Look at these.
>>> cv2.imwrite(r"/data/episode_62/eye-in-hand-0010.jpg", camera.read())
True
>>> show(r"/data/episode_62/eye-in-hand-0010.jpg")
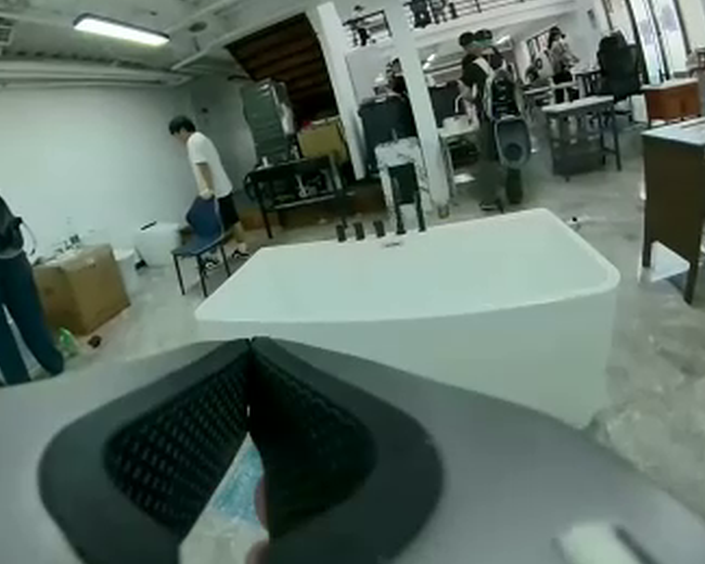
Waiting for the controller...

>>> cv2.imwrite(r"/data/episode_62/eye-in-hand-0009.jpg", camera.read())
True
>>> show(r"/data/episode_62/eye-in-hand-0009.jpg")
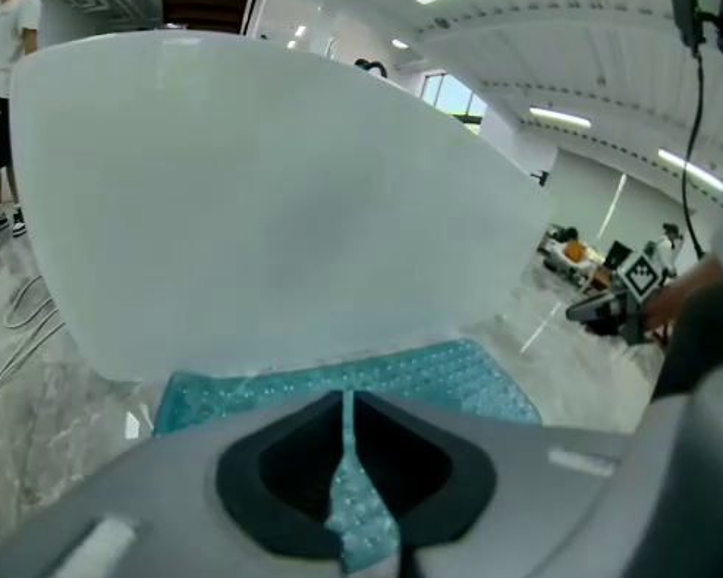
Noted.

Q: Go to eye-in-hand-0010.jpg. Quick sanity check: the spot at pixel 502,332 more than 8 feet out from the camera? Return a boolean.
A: false
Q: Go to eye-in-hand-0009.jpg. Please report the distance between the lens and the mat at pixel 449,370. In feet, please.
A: 1.9 feet
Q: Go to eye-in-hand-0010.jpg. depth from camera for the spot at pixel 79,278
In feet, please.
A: 7.2 feet
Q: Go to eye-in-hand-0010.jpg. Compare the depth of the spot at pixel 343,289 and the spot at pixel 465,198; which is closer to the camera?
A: the spot at pixel 343,289
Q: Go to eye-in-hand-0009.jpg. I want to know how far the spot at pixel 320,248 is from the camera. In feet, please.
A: 1.1 feet
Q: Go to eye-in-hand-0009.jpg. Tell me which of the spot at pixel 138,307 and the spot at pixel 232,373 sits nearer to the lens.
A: the spot at pixel 138,307
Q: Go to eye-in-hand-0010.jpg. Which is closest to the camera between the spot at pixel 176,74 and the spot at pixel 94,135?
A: the spot at pixel 94,135
